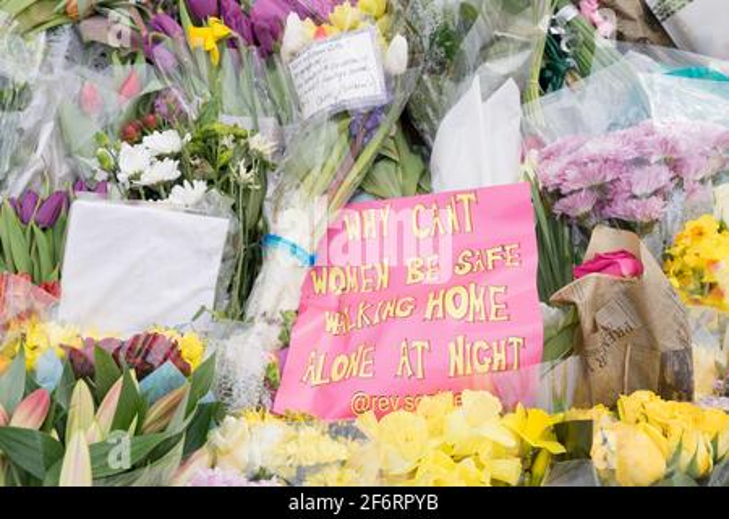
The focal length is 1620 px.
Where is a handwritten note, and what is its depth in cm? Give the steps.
Position in the image: (417, 304)
Opposite edges: (274, 404), (533, 229)
Size in the image = sqrt((533 - 274)^2 + (404 - 229)^2) = 313 px
Physical size: about 34.5 cm
Distance = focal length * physical size / size in the image = 1620 * 34.5 / 313 = 178.6 cm
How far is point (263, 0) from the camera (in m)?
2.150
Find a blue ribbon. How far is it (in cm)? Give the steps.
Position in the image: (290, 248)
Opposite edges: (264, 235), (315, 261)
Size in the image = sqrt((315 - 264)^2 + (261 - 235)^2) = 57 px
Physical size: about 6.6 cm
Distance = focal length * physical size / size in the image = 1620 * 6.6 / 57 = 187.6 cm
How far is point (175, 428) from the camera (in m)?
1.551
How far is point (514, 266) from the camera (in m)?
1.788
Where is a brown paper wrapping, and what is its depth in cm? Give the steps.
Position in the image: (629, 328)
Opposite edges: (601, 226), (645, 388)
Size in the image = sqrt((645 - 601)^2 + (388 - 226)^2) = 168 px
Physical size: about 17.4 cm
Distance = focal length * physical size / size in the image = 1620 * 17.4 / 168 = 167.8 cm
